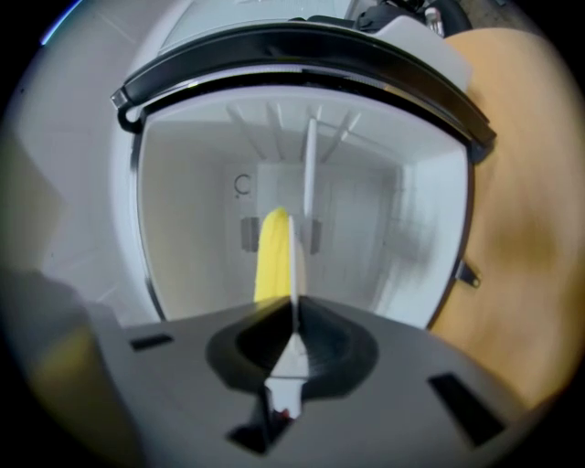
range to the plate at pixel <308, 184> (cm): 15
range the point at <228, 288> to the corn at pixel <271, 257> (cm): 25
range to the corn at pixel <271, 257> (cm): 14
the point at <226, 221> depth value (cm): 31
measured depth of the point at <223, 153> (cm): 21
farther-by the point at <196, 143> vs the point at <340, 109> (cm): 5
